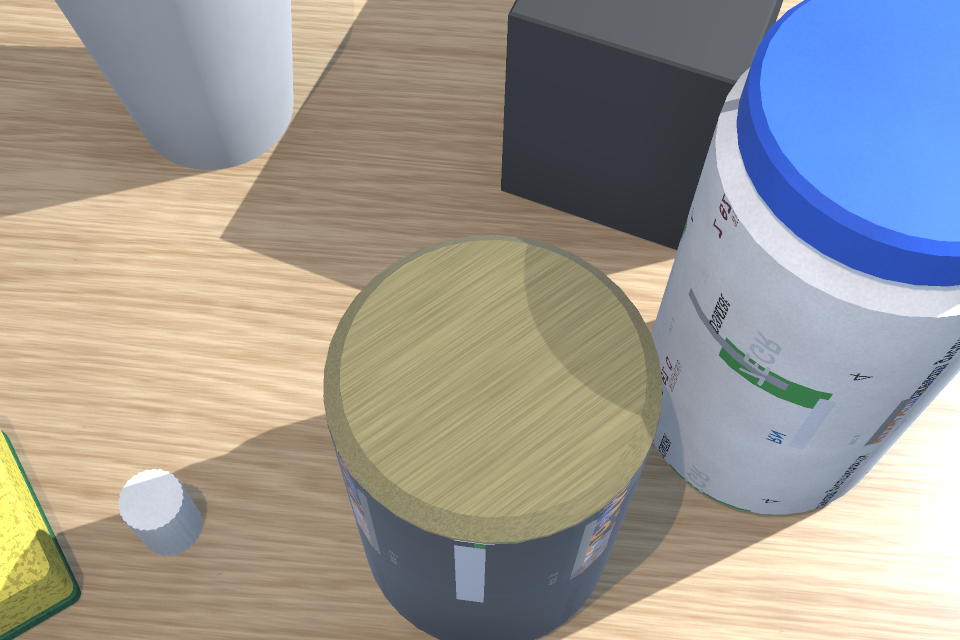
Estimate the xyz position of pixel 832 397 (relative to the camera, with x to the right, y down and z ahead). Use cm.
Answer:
(8.2, 1.8, 25.5)

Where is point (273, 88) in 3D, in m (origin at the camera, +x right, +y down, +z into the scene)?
(-0.070, -0.079, 0.372)

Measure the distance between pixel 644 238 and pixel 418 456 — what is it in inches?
7.05

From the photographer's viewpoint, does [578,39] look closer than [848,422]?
No

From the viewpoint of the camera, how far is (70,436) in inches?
13.58

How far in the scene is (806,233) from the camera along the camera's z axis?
21.7 cm

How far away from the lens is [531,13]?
31.3cm

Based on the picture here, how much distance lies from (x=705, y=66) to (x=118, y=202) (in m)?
0.210

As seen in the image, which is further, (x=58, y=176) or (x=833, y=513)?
(x=58, y=176)

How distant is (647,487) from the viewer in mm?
338

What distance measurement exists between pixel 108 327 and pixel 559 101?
166 mm

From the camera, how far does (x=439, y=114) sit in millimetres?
407

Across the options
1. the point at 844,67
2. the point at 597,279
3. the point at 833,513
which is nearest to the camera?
the point at 844,67

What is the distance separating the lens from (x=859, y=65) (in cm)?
22.4

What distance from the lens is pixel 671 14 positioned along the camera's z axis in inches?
12.33

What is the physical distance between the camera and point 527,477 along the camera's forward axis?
22.3cm

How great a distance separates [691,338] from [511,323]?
61 mm
